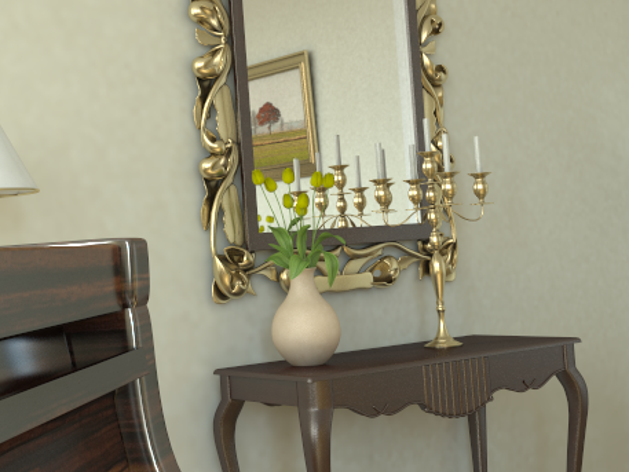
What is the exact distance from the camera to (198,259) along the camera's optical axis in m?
3.86

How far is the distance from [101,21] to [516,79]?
184 centimetres

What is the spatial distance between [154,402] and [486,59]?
398 cm

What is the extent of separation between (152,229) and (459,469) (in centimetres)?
154

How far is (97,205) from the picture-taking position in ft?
11.9

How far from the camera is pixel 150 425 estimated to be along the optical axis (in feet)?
2.90

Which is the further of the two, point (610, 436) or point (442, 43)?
point (610, 436)

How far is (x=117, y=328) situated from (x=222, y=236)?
9.97 feet

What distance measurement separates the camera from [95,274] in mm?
812

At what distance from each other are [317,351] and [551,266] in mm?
1533

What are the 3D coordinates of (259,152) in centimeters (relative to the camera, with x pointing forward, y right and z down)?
(397, -18, -27)

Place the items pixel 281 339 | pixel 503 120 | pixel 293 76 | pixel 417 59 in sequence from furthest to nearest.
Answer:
pixel 503 120 > pixel 417 59 > pixel 293 76 > pixel 281 339

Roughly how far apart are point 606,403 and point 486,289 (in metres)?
0.80

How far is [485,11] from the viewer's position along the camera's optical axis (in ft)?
15.5

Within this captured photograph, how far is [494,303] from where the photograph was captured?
4.68m

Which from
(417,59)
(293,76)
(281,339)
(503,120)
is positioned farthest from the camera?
(503,120)

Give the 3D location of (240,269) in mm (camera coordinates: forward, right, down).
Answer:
(3927, -240, 106)

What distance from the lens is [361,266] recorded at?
4.24 m

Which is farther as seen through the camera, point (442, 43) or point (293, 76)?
point (442, 43)

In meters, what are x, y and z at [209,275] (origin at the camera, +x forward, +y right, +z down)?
(3.88, -0.33, 0.13)

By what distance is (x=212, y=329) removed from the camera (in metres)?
3.88

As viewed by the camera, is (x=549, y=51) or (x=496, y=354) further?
(x=549, y=51)

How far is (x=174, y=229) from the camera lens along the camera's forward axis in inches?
150
